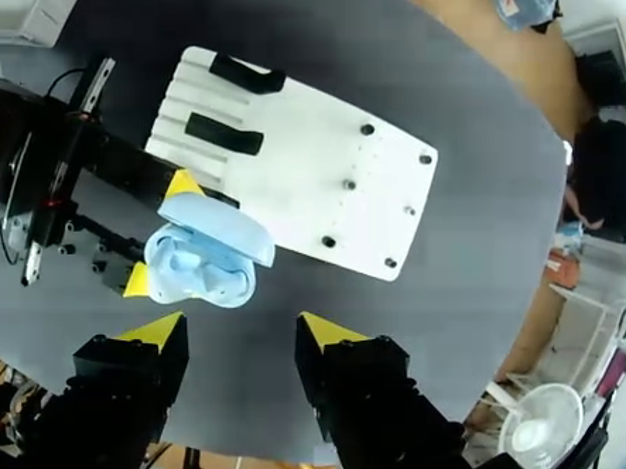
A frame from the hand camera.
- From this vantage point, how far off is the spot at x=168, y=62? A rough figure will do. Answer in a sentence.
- The range from the camera to the spot at x=168, y=62 is 24 centimetres.
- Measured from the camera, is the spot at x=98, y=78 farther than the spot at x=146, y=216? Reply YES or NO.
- NO
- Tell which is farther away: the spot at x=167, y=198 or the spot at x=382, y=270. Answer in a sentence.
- Comparing the spot at x=382, y=270 and the spot at x=167, y=198, the more distant object is the spot at x=382, y=270.
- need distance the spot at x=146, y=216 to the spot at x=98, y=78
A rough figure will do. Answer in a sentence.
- The spot at x=146, y=216 and the spot at x=98, y=78 are 18 centimetres apart.
